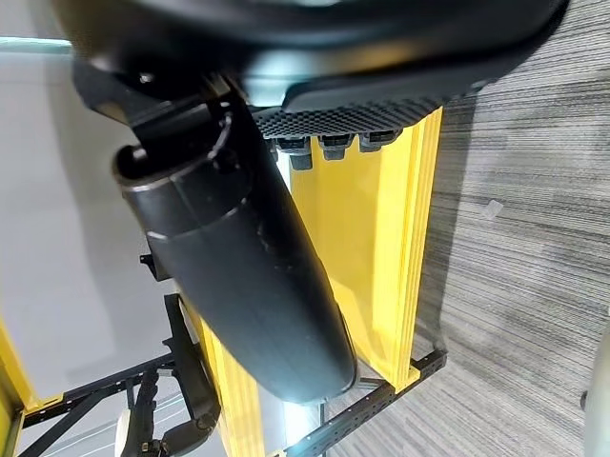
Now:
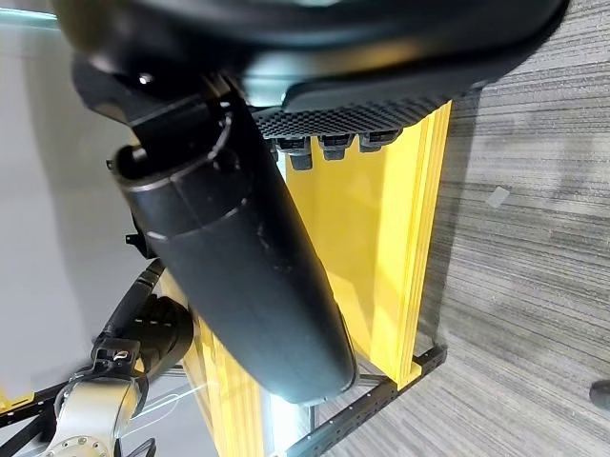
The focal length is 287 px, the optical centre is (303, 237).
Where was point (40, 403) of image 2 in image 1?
[69, 402]
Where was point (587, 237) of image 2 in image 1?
[578, 251]
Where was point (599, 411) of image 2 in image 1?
[590, 418]
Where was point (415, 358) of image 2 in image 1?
[413, 362]
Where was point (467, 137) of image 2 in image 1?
[462, 151]
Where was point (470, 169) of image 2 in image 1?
[465, 182]
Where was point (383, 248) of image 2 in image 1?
[380, 259]
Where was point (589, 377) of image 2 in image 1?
[580, 386]
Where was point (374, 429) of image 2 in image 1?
[379, 427]
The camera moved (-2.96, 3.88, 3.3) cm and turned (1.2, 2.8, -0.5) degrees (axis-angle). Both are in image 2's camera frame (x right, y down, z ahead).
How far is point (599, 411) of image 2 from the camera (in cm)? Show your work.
In image 1: (590, 418)
Lens distortion: too large to triangulate
Depth ≈ 48.8 cm
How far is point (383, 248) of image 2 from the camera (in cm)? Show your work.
In image 1: (380, 259)
Lens distortion: small
With the camera's turn undone = (380, 259) rotated by (-1.2, -2.8, 0.5) degrees = (365, 265)
Disparity in x = 365 - 383 = -18 px
Pixels from centre = 365 - 303 = 62 px
Depth = (focal length × move right - pixels from centre × move ahead) / disparity = (287 × (-2.96) - 62 × 3.3) / (-18) = (-849.52 - 204.6) / (-18) = -1054.12 / (-18) = 58.6 cm
